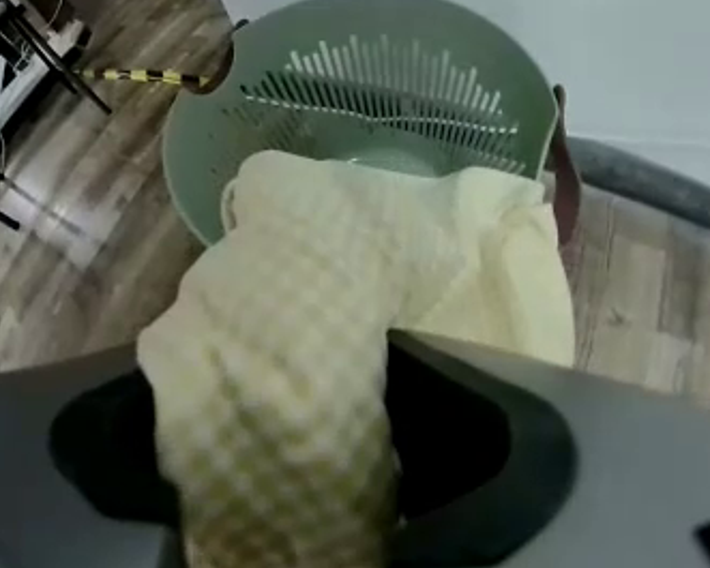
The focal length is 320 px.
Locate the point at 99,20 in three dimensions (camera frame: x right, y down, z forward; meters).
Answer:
(-1.204, -1.151, 0.877)

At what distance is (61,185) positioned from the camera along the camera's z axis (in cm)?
62.4

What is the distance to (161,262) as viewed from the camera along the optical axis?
21.28 inches

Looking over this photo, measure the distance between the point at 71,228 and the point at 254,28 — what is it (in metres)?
0.666

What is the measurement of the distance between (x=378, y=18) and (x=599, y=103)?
0.930 ft

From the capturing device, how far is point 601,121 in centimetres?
32.2

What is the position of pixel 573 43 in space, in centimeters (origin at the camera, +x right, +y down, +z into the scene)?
(24.2, -22.7, 24.6)

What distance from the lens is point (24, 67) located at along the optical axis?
26.72 inches

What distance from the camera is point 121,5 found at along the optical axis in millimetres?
884

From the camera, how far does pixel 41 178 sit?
2.102ft

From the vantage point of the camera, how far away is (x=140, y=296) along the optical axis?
1.736 ft

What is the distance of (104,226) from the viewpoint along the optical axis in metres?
0.574

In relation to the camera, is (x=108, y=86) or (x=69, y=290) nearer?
(x=69, y=290)

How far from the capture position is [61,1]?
2.047 ft

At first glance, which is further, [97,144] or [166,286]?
[97,144]

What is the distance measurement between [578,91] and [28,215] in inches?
46.97

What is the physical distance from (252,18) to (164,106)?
0.421 metres

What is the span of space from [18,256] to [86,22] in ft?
4.336

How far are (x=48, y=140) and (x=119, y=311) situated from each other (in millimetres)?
727

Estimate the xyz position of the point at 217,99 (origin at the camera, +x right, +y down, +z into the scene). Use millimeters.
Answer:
(-146, -189, 282)

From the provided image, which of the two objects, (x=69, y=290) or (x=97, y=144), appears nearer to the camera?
(x=69, y=290)
